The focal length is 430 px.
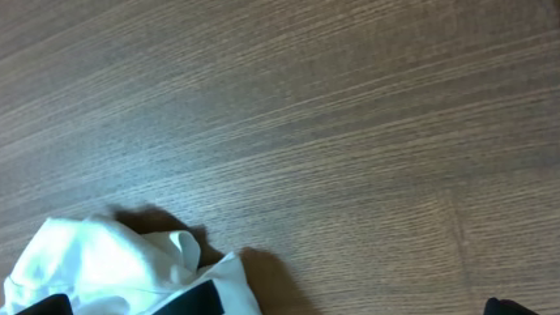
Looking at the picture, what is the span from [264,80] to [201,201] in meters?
0.093

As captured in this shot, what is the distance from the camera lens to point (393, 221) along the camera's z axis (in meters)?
0.247

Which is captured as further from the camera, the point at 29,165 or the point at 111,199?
the point at 29,165

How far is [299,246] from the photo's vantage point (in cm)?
26.8

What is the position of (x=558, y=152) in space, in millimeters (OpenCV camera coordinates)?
(145, -3, 217)

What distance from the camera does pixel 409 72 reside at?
0.797 feet

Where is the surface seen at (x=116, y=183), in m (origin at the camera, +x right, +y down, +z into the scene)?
(-0.122, 0.020, 0.318)

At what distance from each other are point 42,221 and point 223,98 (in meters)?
0.191

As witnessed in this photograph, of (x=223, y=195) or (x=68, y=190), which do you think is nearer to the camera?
(x=223, y=195)

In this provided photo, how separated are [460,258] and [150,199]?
20.9 centimetres

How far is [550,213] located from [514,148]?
0.126ft

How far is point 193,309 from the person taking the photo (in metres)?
0.243

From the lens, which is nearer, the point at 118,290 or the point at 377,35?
the point at 377,35

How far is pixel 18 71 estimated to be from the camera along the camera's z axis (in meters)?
0.351

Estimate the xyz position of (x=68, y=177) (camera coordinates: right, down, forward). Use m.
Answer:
(-0.166, 0.015, 0.334)

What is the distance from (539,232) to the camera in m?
0.221

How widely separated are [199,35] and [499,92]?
19.1cm

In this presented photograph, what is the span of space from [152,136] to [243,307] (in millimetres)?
136

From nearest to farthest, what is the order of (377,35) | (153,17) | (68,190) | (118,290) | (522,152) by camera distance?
(522,152)
(377,35)
(118,290)
(153,17)
(68,190)

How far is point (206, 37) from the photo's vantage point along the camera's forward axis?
0.947 feet

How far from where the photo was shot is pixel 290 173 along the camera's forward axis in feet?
0.883

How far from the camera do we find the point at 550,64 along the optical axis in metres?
0.218

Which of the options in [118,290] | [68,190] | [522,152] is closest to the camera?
[522,152]
